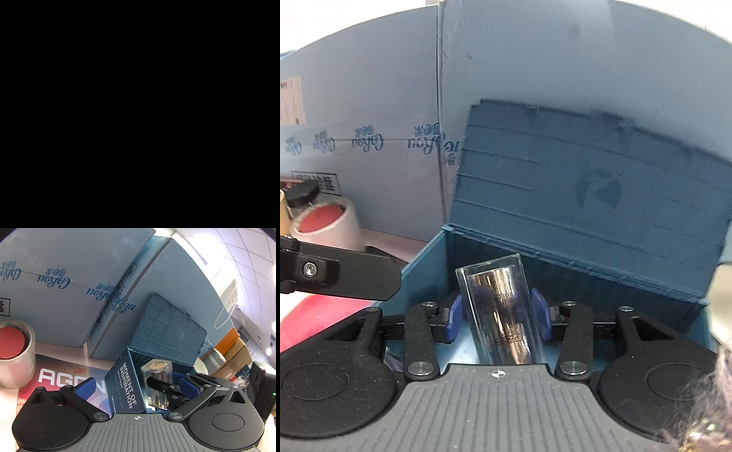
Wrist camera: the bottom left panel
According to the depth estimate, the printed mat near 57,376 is 18.7 cm from the camera.
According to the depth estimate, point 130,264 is 16.9 cm from the camera.
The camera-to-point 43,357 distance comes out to 19.0 cm.
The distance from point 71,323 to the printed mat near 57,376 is 9.7 cm.
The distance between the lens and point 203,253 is 290.4 cm.
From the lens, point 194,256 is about 319.1 cm away.
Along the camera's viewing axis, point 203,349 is 44.0 cm out.
